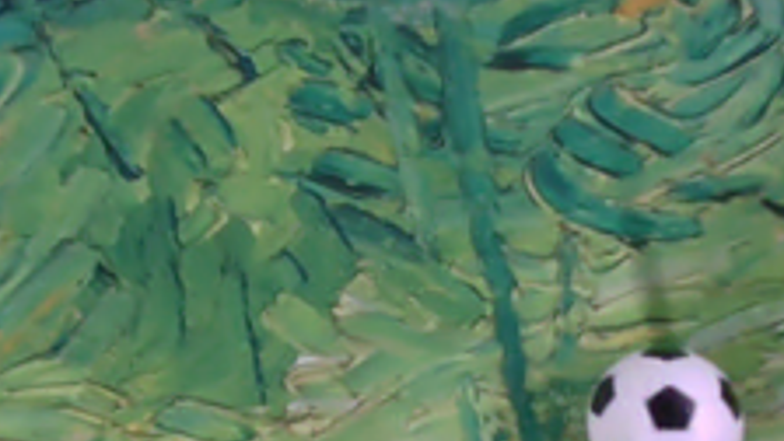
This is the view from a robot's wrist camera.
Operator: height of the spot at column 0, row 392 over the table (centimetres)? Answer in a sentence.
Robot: Measured up from the table, the spot at column 0, row 392 is at 0.0 centimetres.
